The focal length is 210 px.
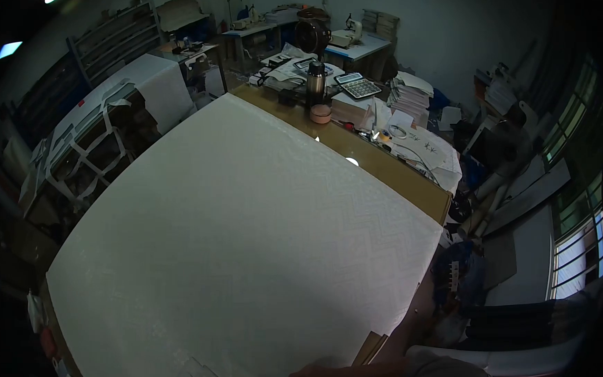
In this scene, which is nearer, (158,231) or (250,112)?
(158,231)

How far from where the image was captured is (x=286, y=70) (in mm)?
988

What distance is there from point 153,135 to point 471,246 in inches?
118.25

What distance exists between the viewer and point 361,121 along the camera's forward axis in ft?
2.90

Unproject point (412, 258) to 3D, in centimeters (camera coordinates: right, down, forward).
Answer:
(34.9, 21.9, 57.4)

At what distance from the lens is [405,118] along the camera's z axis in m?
1.00

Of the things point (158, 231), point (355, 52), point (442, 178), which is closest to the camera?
point (158, 231)

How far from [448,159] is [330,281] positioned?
793 mm

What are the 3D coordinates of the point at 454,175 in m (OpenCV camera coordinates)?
(0.712, -0.060, 0.796)

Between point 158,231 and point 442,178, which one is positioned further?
point 442,178

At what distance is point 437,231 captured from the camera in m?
0.62

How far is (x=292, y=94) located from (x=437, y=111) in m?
2.74

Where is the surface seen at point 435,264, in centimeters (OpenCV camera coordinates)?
(109.2, 61.3, 138.8)

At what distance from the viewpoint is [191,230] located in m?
0.58

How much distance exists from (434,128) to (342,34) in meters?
1.48

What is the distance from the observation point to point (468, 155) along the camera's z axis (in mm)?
1972

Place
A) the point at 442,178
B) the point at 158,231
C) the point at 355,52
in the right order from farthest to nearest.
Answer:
the point at 355,52 → the point at 442,178 → the point at 158,231

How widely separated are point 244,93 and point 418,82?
135.2 centimetres

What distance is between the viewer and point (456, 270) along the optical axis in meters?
1.22

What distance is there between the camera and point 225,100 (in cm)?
96.6

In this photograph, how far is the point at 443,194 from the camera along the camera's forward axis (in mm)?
733

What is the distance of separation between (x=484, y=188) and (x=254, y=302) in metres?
2.20

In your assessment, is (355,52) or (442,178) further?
(355,52)
